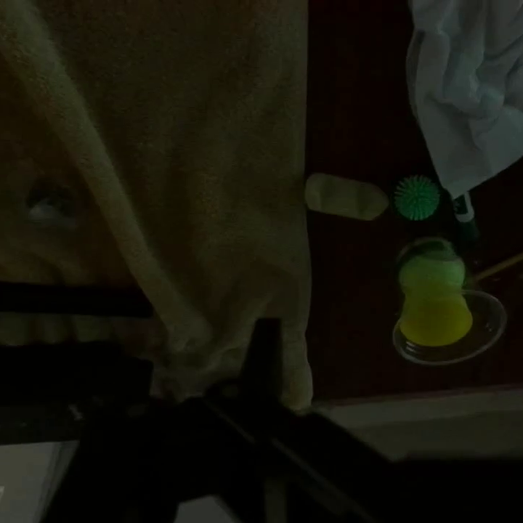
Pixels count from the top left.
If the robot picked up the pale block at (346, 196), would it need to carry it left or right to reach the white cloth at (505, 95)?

Right.

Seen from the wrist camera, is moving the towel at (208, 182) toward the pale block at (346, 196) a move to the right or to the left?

Right.

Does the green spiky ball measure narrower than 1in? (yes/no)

No.

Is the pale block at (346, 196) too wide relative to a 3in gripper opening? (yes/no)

No.

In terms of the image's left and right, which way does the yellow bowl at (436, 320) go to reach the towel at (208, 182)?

Left.

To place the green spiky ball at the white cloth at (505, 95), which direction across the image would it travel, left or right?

Right.

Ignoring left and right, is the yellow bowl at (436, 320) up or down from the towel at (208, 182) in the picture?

Down.

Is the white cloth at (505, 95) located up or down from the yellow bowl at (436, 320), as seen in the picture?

Up.

